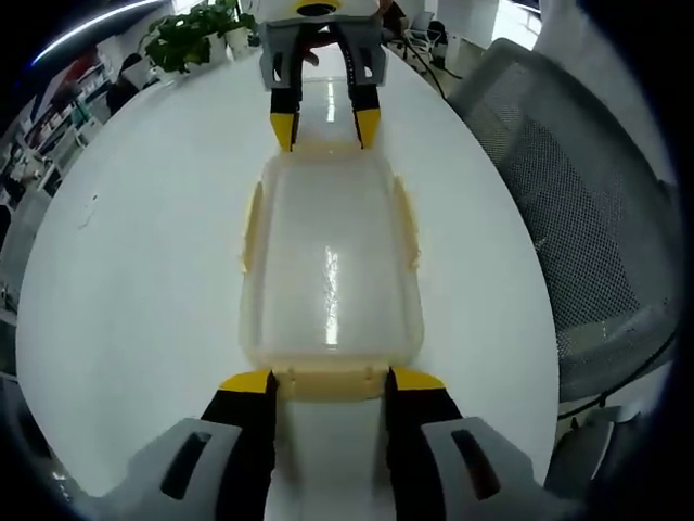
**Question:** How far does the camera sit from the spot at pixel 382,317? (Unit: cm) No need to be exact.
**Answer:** 13 cm

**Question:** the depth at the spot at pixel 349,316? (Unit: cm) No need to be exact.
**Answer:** 13 cm

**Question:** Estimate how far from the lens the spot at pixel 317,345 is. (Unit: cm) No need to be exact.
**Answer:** 12 cm

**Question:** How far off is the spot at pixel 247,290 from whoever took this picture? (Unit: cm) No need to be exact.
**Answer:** 14 cm

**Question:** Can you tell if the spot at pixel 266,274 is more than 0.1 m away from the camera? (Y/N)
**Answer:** Y

